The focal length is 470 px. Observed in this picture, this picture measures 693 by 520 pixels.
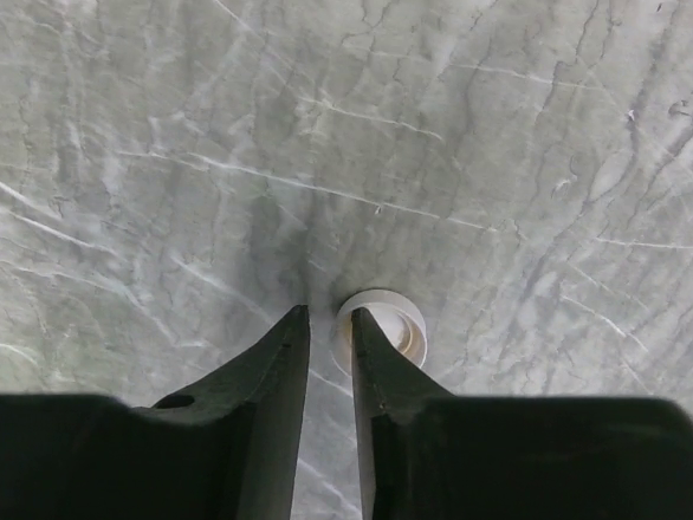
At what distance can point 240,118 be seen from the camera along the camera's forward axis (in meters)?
0.117

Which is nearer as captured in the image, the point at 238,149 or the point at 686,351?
the point at 238,149

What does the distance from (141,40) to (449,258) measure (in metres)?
0.101

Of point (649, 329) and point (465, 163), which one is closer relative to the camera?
point (465, 163)

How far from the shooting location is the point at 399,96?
0.382 feet

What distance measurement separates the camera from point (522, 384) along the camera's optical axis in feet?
0.592

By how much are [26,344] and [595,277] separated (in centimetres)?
19.2

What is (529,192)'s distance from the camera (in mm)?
133

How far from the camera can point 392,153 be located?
0.124 metres

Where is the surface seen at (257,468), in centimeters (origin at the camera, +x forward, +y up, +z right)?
(6.6, -3.0, -1.3)

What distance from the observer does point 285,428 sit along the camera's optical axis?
9.3 centimetres

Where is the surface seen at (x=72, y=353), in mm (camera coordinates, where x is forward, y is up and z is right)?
(159, -32, -95)

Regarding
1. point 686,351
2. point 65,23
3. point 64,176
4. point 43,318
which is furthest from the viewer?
point 686,351

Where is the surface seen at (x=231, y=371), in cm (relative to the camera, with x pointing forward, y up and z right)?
(9.0, -2.2, -2.2)

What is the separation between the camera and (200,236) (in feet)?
0.446

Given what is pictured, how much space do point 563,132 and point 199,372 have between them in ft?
0.462

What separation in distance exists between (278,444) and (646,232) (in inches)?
5.04

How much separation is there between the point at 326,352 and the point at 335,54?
0.323ft

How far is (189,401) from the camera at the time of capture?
0.074 m

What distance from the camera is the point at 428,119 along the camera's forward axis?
0.120 meters

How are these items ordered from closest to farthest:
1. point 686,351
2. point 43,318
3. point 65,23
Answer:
point 65,23 → point 43,318 → point 686,351

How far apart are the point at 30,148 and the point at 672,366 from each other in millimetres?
228
